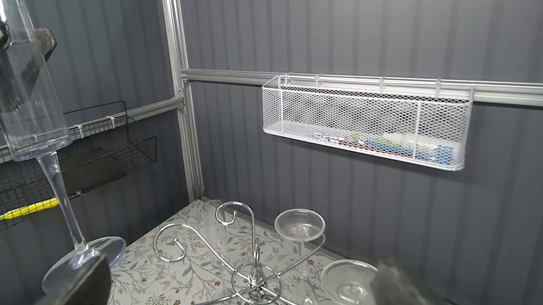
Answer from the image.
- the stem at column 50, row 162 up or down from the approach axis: down
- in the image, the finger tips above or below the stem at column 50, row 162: below
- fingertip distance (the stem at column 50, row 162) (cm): 23
